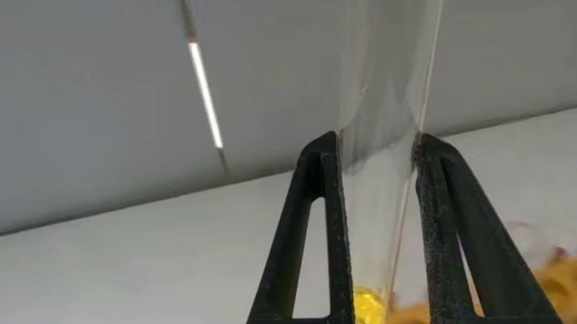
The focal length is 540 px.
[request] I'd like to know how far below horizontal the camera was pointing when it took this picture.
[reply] 51°
